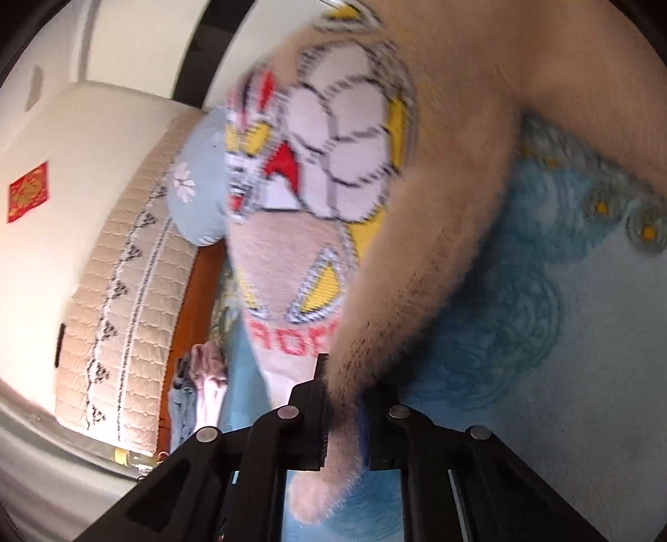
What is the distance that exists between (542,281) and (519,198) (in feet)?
0.14

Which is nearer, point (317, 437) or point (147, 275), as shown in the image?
point (317, 437)

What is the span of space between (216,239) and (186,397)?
2.077 feet

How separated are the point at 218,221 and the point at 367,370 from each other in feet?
2.71

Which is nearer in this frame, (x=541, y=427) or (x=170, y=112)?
(x=541, y=427)

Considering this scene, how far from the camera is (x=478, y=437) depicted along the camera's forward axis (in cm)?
5.8

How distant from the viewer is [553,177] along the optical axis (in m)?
0.08

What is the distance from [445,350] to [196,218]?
91.5cm

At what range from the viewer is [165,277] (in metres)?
0.86

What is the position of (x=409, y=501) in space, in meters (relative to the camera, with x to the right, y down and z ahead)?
(0.018, 0.054, 0.043)

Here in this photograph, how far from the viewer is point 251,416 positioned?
0.29 metres

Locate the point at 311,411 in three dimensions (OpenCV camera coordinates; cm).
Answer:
(-0.8, 4.7, 8.0)

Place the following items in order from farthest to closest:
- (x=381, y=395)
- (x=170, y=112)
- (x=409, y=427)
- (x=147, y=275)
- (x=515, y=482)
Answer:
(x=170, y=112)
(x=147, y=275)
(x=381, y=395)
(x=409, y=427)
(x=515, y=482)

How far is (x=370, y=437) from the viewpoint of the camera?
0.07 meters

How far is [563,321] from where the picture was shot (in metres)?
0.07

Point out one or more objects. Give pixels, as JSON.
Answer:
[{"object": "sweater", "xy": [377, 202]}]

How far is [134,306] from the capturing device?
759 mm

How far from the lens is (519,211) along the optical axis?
9.7 centimetres
